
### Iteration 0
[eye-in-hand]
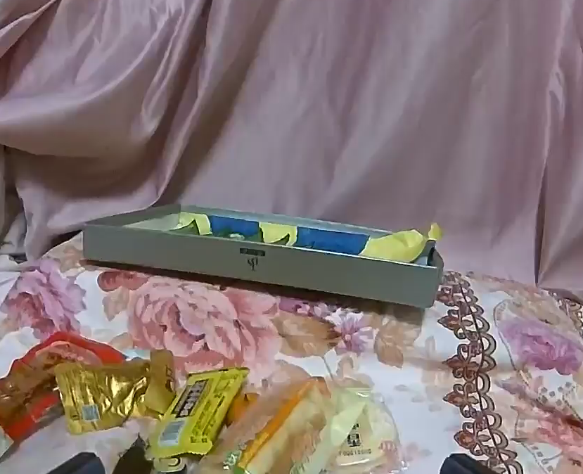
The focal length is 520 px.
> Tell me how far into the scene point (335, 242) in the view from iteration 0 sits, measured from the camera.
68.3 cm.
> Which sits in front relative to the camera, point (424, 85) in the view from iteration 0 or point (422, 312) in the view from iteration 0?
Point (422, 312) in the view from iteration 0.

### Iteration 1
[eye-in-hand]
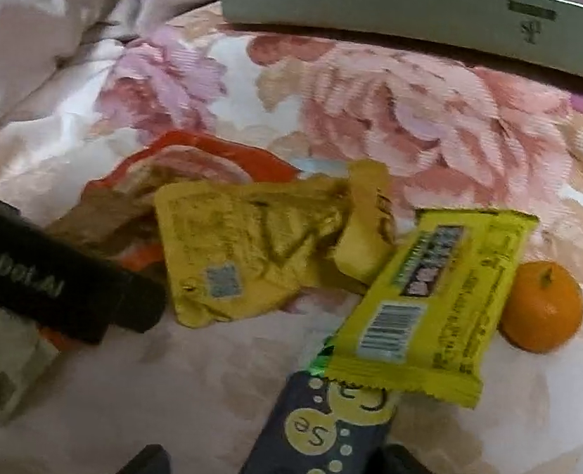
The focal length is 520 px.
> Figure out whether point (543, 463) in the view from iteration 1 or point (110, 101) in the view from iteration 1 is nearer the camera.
Point (543, 463) in the view from iteration 1.

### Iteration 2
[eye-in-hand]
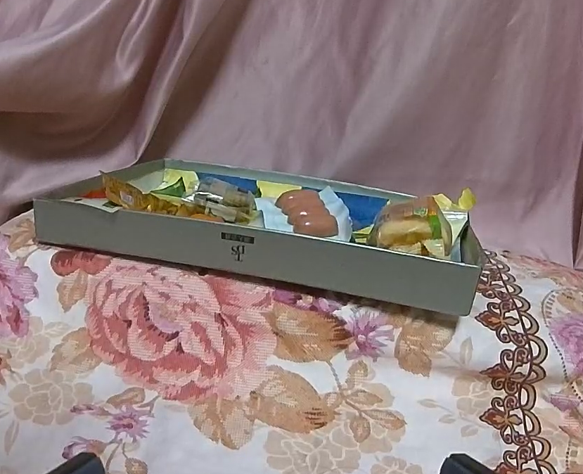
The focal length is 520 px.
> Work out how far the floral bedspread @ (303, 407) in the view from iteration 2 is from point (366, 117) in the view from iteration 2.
39.7 cm.
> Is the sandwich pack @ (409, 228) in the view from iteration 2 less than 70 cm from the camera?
Yes.
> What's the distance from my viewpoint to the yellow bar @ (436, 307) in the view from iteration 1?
17.3 cm.
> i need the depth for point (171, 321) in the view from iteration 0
47.5 cm.
